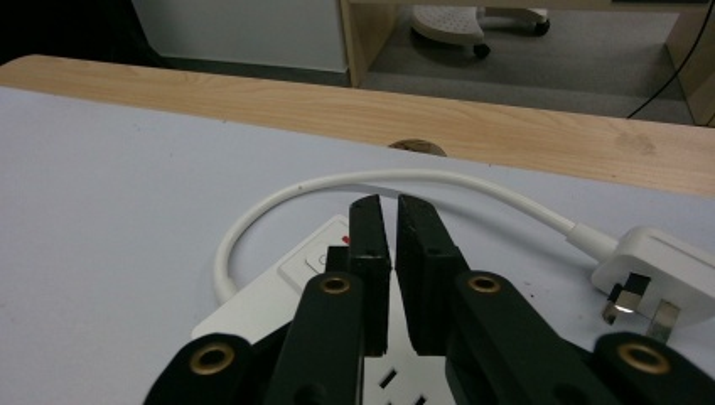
Q1. From the camera, how far is the surface at (172, 319)? Use mm. Just the number.
A1. 177

Q2. Give me the depth of the white three-pin plug near (666, 275). Use mm. Just the number.
A2. 134

Q3. How far back from the lens is the surface at (110, 178)? Use mm. Just the number.
A3. 257

Q4. distance from camera to the surface at (671, 34)? Use mm. Just the number.
A4. 1505

Q5. Work out how far the surface at (435, 44) is from the camera's viewpoint. Use mm. Just the number.
A5. 1716

Q6. Camera distance of the surface at (634, 56)? Use mm. Just the number.
A6. 1489

Q7. Distance of the surface at (641, 245) from the lens? Use mm. Just the number.
A7. 140

